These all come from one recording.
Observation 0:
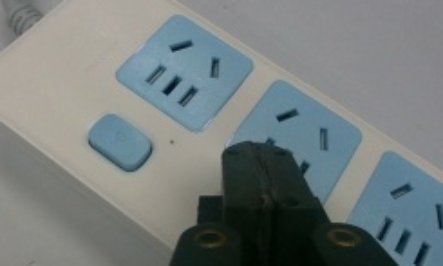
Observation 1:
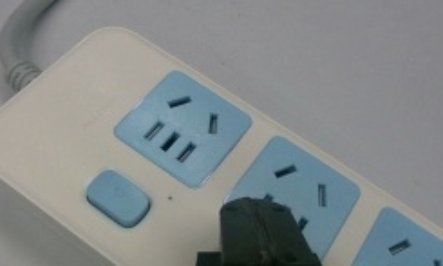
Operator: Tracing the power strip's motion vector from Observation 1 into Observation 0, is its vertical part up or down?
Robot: up
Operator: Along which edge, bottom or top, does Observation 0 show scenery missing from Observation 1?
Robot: bottom
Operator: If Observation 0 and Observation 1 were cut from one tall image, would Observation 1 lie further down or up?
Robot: up
